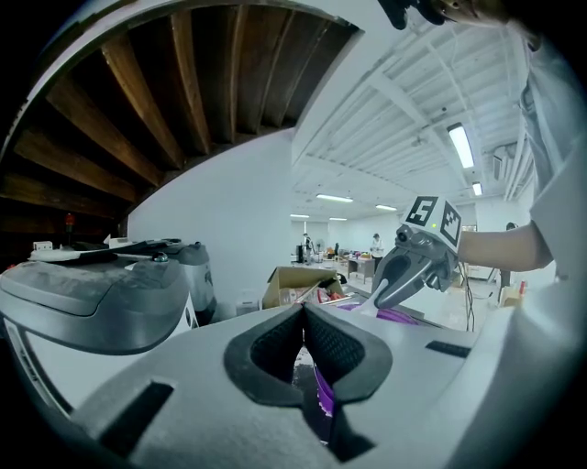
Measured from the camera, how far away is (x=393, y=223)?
4.87 meters

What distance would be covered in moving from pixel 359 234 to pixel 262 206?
16.828ft

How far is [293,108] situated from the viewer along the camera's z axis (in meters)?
1.21

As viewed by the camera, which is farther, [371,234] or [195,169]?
[371,234]

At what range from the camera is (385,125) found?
1349mm

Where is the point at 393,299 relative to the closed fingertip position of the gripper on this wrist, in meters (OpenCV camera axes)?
(0.131, 0.043, 0.057)

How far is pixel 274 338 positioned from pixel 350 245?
606.9 centimetres

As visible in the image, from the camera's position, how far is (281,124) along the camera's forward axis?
1291 mm

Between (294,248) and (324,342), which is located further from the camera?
(294,248)

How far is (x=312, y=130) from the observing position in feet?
4.48

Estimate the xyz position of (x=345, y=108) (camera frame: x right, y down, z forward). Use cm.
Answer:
(45.4, -121.9, 102.6)

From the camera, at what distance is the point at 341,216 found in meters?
5.75

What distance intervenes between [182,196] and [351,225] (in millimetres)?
5887

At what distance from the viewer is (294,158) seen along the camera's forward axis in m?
1.97

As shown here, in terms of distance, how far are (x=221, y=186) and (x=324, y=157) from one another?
1.90 meters

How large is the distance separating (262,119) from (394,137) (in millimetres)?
1823

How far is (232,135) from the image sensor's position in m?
1.04

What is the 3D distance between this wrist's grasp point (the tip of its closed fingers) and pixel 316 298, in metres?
0.91

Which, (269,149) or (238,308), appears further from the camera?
(269,149)

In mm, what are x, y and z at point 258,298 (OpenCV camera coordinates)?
(-321, 514, 1030)

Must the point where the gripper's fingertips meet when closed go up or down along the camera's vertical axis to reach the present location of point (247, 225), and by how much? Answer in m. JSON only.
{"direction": "up", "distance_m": 0.135}

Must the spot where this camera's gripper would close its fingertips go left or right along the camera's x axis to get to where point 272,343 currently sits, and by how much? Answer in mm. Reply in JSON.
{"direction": "left", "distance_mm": 22}

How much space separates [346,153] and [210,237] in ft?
7.86

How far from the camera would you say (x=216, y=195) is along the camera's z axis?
116.2cm

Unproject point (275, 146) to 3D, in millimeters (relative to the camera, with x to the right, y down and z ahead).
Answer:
(-257, -1006, 1411)

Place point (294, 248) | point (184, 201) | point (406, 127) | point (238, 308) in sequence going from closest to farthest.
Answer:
point (238, 308) < point (184, 201) < point (406, 127) < point (294, 248)

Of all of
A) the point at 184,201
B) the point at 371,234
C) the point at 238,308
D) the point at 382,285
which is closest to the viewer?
the point at 382,285
